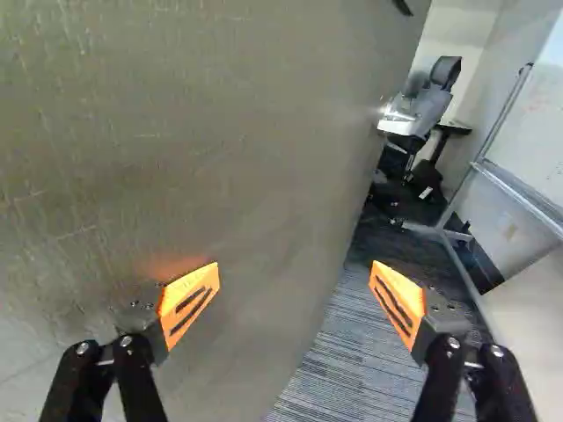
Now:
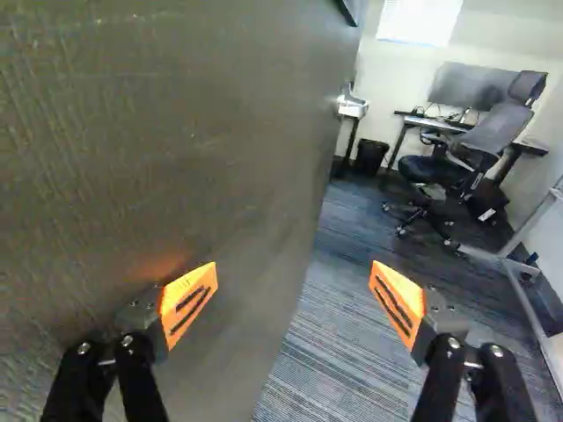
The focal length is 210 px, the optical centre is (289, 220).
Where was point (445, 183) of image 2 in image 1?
[383, 167]
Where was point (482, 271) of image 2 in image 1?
[424, 243]
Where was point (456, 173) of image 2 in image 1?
[392, 157]
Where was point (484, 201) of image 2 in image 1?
[422, 181]
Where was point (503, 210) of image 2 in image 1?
[439, 187]
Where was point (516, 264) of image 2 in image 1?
[452, 233]
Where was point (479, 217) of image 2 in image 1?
[420, 195]
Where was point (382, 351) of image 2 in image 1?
[337, 331]
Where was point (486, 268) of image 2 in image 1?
[426, 240]
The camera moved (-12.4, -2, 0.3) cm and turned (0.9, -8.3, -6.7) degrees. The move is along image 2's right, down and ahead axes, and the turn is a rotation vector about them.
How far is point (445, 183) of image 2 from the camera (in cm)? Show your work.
In image 1: (383, 167)
Lens distortion: small
Without the rotation = (383, 167) rotated by (-0.9, 8.3, 6.7) degrees = (428, 180)
Shift in x = 428 - 445 = -17 px
Pixels from centre = 428 - 289 = 139 px
Depth = (focal length · move right - pixels from centre · move ahead) / shift = (210 · (-12.4) - 139 · 0.3) / (-17) = (-2604 - 41.7) / (-17) = -2645.7 / (-17) = 155.6 cm
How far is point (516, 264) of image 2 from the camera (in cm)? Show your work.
In image 1: (452, 233)
Lens distortion: too large to triangulate
Depth by eye ≈ 146.6 cm
